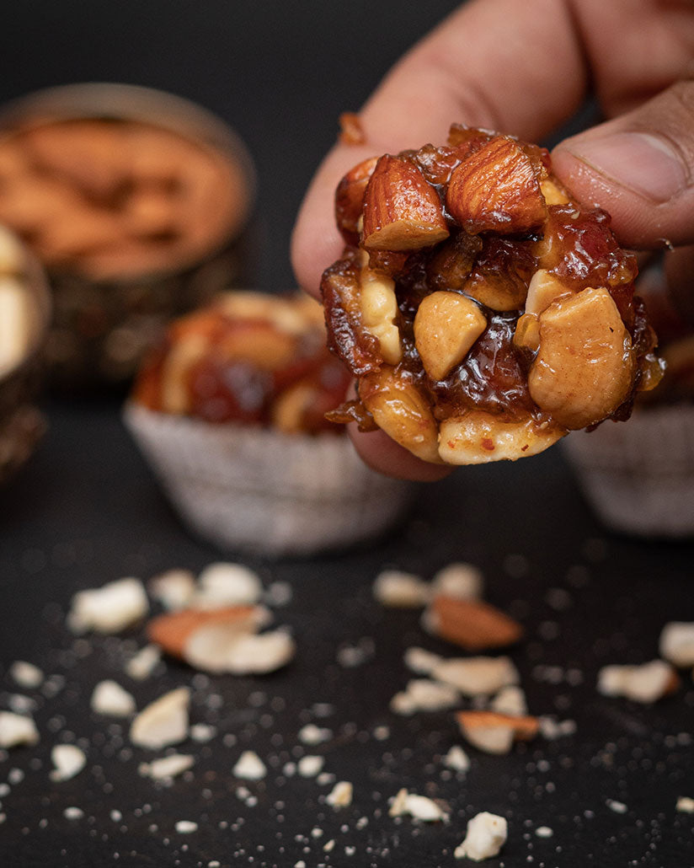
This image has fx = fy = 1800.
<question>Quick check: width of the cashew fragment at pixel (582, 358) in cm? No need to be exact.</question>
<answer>1 centimetre</answer>
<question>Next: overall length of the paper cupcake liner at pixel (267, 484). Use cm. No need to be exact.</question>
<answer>4 centimetres</answer>
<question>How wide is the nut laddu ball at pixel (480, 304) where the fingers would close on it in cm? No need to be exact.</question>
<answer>4 centimetres</answer>
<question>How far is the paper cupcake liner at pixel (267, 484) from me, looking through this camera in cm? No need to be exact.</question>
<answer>28 centimetres</answer>
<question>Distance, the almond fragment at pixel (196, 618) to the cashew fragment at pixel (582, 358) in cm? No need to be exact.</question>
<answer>8 centimetres</answer>
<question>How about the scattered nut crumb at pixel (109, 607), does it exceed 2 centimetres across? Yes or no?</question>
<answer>no</answer>
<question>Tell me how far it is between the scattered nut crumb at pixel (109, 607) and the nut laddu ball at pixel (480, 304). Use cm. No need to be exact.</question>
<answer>9 centimetres</answer>
